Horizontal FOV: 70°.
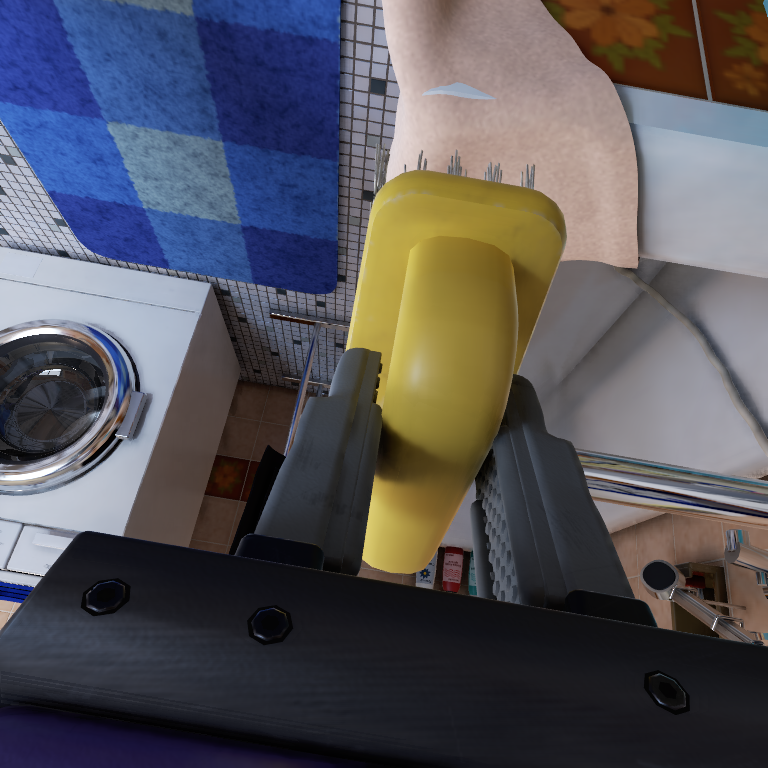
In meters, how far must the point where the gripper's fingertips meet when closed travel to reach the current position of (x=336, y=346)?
1.642

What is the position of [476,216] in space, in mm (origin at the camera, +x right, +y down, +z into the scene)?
(21, -38, 125)

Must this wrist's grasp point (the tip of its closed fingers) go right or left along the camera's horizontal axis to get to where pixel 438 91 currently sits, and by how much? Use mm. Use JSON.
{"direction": "right", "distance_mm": 25}

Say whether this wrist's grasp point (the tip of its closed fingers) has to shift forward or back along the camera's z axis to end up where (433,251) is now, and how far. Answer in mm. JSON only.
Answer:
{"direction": "back", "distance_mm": 28}

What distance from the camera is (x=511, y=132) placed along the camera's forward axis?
0.381 meters

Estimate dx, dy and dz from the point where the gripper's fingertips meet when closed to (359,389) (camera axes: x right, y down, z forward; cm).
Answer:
(-1.8, -0.5, -2.7)

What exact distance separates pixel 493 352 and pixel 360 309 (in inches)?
2.17

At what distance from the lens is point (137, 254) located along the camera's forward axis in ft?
4.810

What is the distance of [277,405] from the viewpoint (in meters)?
2.112

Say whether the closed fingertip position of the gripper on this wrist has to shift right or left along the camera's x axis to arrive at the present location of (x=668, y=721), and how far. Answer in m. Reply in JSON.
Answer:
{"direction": "right", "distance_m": 0.016}

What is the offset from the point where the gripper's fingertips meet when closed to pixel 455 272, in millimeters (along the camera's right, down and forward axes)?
(3, -30, -35)

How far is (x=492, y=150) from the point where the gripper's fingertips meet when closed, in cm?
30.7

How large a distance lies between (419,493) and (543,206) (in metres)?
0.074

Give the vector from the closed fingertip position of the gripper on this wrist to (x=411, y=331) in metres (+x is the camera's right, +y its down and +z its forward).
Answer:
(-0.007, -0.017, -0.041)

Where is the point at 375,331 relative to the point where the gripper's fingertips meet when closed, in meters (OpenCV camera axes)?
(-0.015, -0.021, 0.008)

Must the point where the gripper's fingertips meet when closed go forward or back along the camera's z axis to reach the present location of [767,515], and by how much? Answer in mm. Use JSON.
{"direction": "forward", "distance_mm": 21}

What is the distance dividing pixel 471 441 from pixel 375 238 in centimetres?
5.6

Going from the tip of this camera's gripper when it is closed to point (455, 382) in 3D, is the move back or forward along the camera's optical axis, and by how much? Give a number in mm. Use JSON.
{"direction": "back", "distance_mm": 43}

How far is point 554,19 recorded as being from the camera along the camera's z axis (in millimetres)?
404

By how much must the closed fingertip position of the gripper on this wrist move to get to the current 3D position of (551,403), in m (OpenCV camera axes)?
(0.486, 0.052, 1.465)
